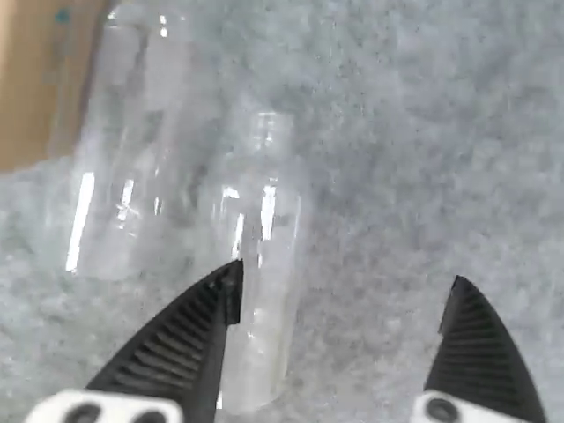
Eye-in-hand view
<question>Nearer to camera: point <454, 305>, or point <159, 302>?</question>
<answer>point <454, 305></answer>
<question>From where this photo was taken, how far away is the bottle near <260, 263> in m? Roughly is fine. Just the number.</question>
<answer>0.18</answer>
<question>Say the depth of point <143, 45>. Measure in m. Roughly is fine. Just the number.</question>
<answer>0.15</answer>
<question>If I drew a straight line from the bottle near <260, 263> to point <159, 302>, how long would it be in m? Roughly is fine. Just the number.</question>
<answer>0.05</answer>
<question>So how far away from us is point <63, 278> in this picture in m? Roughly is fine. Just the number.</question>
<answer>0.17</answer>
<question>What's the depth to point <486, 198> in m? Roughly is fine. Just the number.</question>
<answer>0.18</answer>
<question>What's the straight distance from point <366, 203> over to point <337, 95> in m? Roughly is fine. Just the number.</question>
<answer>0.05</answer>
